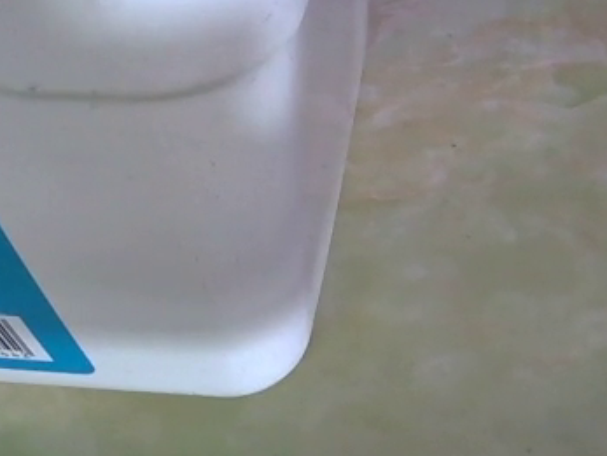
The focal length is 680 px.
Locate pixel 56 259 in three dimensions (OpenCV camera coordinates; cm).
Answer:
(-4.7, 0.6, 13.3)

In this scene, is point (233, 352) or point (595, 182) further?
point (595, 182)

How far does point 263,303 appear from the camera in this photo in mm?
144

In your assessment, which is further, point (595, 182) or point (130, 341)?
point (595, 182)

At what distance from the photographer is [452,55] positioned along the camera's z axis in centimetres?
29.3

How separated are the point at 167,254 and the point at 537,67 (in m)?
0.21

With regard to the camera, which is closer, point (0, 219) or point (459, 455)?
point (0, 219)

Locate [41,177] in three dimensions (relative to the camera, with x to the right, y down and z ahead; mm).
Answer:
(-43, -8, 115)

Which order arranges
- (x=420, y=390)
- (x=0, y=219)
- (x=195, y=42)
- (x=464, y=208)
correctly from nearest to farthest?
1. (x=195, y=42)
2. (x=0, y=219)
3. (x=420, y=390)
4. (x=464, y=208)

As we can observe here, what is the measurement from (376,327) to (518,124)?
109 mm

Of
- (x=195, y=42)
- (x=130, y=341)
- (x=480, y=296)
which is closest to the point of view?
(x=195, y=42)

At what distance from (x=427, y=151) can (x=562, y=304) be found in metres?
0.08

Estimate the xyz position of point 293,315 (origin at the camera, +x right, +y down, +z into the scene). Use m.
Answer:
(-0.002, 0.020, 0.155)

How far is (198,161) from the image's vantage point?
10.9 centimetres

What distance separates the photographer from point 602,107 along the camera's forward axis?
0.26 meters

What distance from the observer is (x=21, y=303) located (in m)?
0.15

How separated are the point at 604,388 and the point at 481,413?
3.4 centimetres

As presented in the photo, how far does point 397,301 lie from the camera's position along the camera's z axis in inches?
7.94

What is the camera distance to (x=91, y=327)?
15.2 cm

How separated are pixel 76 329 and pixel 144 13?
8.6 cm

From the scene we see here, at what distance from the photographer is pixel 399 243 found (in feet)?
0.71

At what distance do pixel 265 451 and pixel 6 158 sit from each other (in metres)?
0.10

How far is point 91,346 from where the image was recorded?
0.16 m
